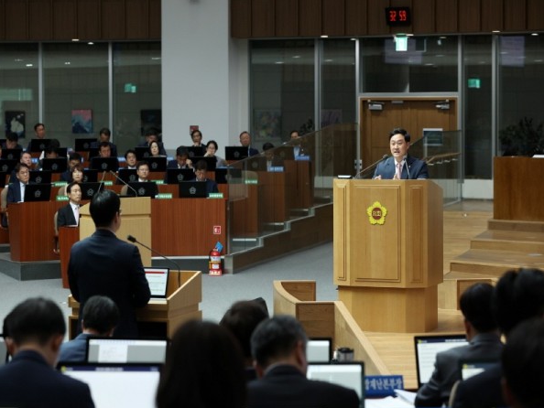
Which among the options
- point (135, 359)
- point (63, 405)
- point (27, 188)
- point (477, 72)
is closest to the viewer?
point (63, 405)

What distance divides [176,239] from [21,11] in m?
9.00

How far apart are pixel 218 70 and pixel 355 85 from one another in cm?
249

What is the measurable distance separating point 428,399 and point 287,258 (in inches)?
414

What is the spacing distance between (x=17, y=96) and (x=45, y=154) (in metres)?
4.97

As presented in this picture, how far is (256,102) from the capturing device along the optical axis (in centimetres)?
2042

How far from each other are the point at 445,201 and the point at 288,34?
215 inches

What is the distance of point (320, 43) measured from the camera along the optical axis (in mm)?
20111

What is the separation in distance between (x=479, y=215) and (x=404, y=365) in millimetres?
7943

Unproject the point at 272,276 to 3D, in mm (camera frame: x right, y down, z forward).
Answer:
(5, 863, 13054)

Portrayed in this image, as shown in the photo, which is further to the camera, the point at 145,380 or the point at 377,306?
the point at 377,306

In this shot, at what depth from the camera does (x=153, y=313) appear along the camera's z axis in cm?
669

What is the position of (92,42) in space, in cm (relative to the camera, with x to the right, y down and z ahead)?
(-346, -312, 2126)

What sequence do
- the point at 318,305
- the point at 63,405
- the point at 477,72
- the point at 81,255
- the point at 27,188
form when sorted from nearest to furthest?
the point at 63,405 < the point at 81,255 < the point at 318,305 < the point at 27,188 < the point at 477,72

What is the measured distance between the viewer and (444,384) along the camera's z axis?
4.18 metres

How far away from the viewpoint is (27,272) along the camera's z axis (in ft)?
42.9

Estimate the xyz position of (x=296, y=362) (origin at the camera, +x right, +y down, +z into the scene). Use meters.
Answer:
(0.07, 0.46, 3.21)

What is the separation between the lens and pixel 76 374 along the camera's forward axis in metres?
3.85

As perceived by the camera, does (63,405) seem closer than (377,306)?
Yes

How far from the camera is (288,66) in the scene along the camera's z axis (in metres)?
20.4

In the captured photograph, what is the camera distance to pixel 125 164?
16.5 metres

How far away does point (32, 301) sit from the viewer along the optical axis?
11.3 feet

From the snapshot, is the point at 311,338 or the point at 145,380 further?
the point at 311,338
